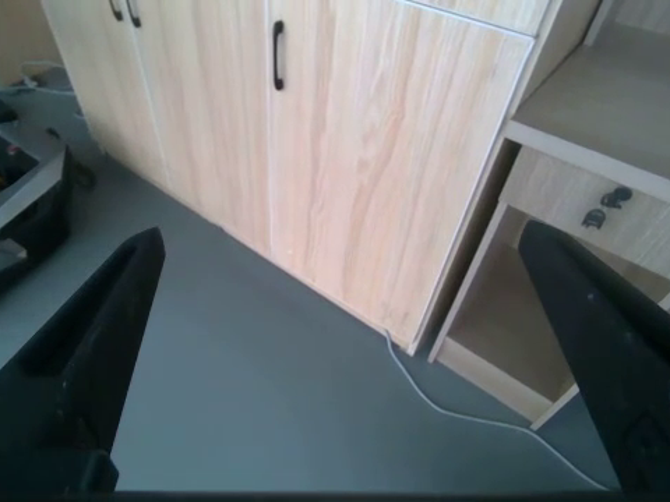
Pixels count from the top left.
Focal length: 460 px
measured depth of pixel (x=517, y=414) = 40in.
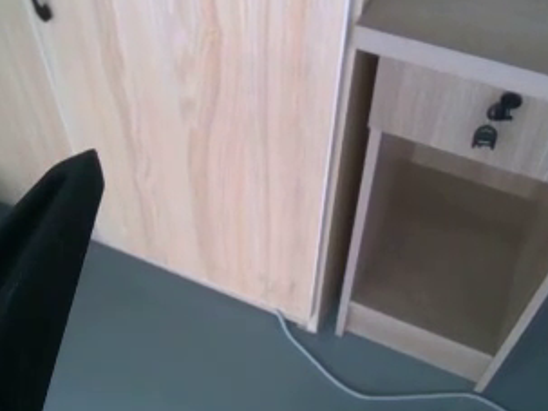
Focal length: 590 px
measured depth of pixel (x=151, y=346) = 40in.
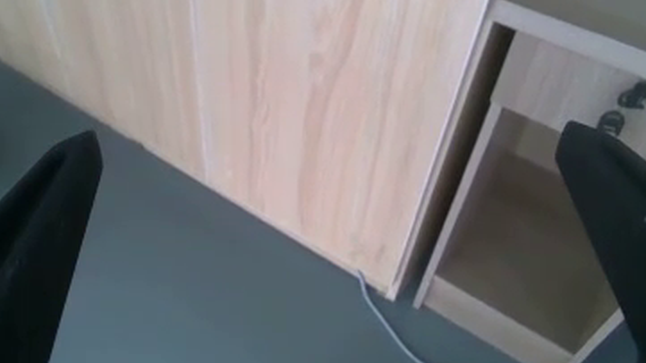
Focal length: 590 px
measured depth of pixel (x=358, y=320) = 41in.
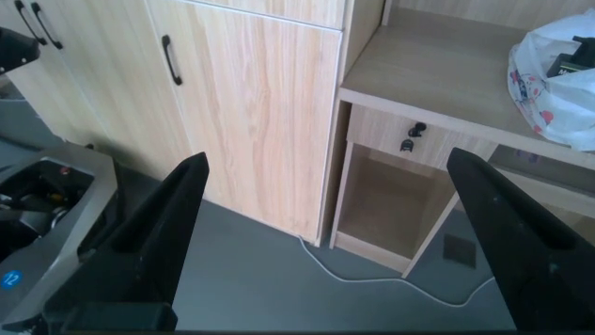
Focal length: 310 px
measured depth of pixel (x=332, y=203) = 36in.
